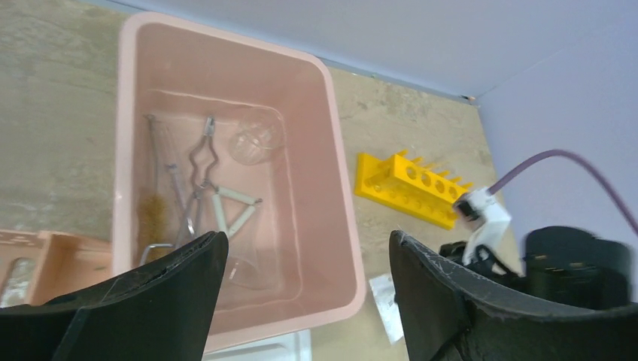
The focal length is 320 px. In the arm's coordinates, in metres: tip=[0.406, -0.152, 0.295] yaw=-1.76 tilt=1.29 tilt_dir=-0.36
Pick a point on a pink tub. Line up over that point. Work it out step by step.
Pink tub: pixel (200, 71)
Where the gripper would land: (189, 288)
Gap right in the picture ≈ -0.041 m (measured in the arm's xy plane; from this camera angle, the point appears right of the landing spot)
Gap up in the picture ≈ 0.220 m
Picture right, in the arm's axes = (cos(yaw), sin(yaw)) = (cos(-1.76), sin(-1.76)) = (-0.188, -0.982)
Picture up, in the arm's axes = (-sin(yaw), cos(yaw)) = (0.982, -0.188)
Move = gap right × picture right + gap up × picture up = -0.041 × (-0.188, -0.982) + 0.220 × (0.982, -0.188) = (0.224, -0.001) m
Target = tip + move = (0.406, -0.152) + (0.224, -0.001) = (0.630, -0.153) m
Distance to move = √(0.224² + (-0.001)²) = 0.224 m
Lined up before moving (within 0.02 m)? 0.224 ≥ 0.02, so no
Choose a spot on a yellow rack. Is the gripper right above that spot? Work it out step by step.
Yellow rack: pixel (399, 183)
Where the gripper would land: (189, 288)
Gap right in the picture ≈ 0.266 m
Gap up in the picture ≈ 0.162 m
Picture right, in the arm's axes = (cos(yaw), sin(yaw)) = (cos(-1.76), sin(-1.76)) = (-0.188, -0.982)
Picture up, in the arm's axes = (-sin(yaw), cos(yaw)) = (0.982, -0.188)
Move = gap right × picture right + gap up × picture up = 0.266 × (-0.188, -0.982) + 0.162 × (0.982, -0.188) = (0.109, -0.292) m
Target = tip + move = (0.406, -0.152) + (0.109, -0.292) = (0.515, -0.444) m
Distance to move = √(0.109² + (-0.292)²) = 0.312 m
Lined up (within 0.02 m)? 0.312 ≥ 0.02, so no
